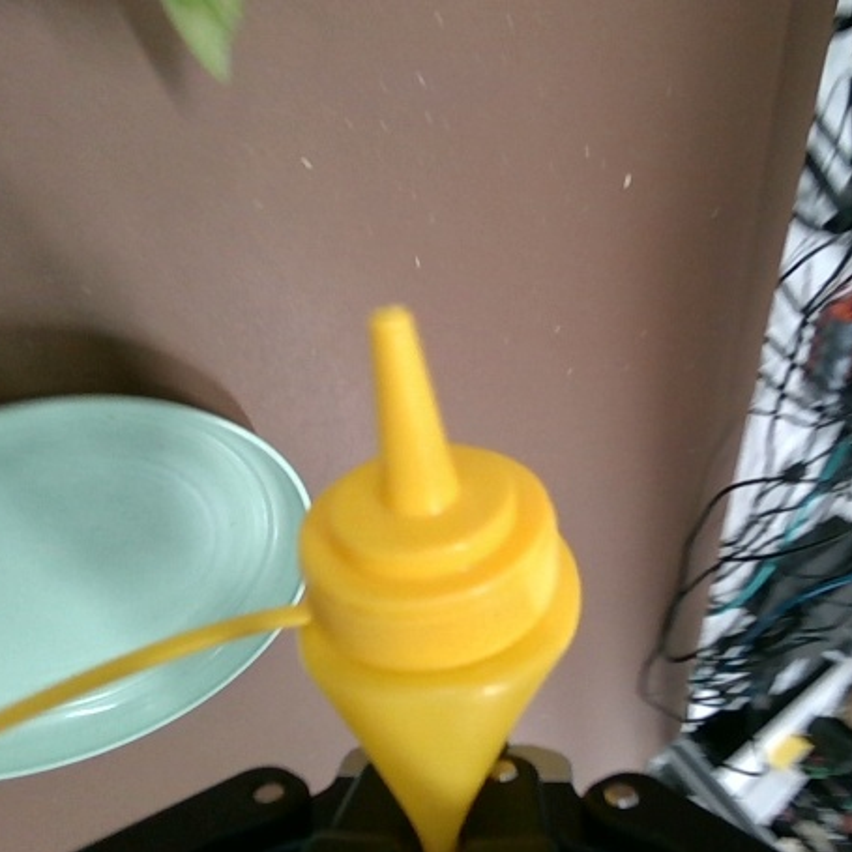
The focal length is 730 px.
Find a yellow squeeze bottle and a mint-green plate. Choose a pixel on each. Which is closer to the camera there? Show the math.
Yellow squeeze bottle: pixel (437, 560), depth ≈ 9.3 cm
Mint-green plate: pixel (92, 528), depth ≈ 29.9 cm
Depths: 9.3 < 29.9
Closer to the camera: yellow squeeze bottle
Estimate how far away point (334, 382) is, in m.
0.338
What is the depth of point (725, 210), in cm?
44.1
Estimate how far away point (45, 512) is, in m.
0.281
